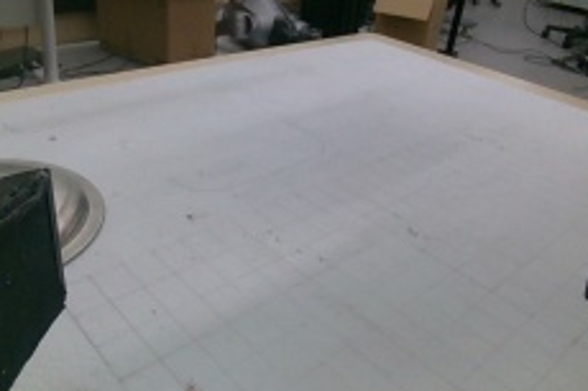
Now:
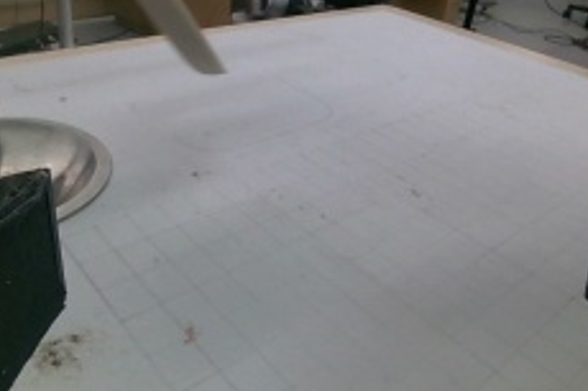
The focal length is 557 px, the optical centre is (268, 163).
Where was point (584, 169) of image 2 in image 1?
[575, 202]
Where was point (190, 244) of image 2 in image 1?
[188, 293]
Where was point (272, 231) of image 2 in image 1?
[270, 276]
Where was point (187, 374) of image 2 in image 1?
out of view
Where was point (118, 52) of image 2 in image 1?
[108, 87]
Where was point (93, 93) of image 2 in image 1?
[83, 131]
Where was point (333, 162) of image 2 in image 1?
[328, 200]
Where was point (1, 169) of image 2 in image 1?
out of view
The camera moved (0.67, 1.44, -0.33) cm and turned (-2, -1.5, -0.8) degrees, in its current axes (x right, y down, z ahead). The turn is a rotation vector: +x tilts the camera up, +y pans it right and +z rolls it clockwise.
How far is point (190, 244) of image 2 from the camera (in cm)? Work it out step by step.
Same point in image 1: (188, 293)
Lens distortion: small
Without the rotation = (188, 293) rotated by (2, 1.5, 0.8) degrees = (202, 271)
Disparity in y = 271 - 244 = 27 px
Pixels from centre = 271 - 163 = 108 px
Depth = (focal length × move down - pixels from centre × move ahead) / disparity = (557 × 1.44 - 108 × (-0.33)) / 27 = (802.08 - (-35.64)) / 27 = 837.72 / 27 = 31.0 cm
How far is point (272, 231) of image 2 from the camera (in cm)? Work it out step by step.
Same point in image 1: (270, 276)
Lens distortion: small
Without the rotation = (270, 276) rotated by (2, 1.5, 0.8) degrees = (283, 256)
Disparity in y = 256 - 231 = 25 px
Pixels from centre = 256 - 163 = 93 px
Depth = (focal length × move down - pixels from centre × move ahead) / disparity = (557 × 1.44 - 93 × (-0.33)) / 25 = (802.08 - (-30.69)) / 25 = 832.77 / 25 = 33.3 cm
